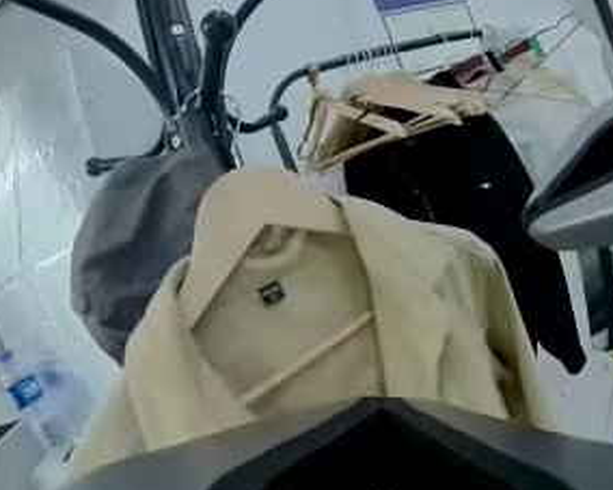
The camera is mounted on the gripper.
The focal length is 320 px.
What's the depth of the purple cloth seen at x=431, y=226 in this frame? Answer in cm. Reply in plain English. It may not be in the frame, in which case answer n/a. n/a
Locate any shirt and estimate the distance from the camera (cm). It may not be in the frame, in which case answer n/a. x=322, y=303, 25.9 cm
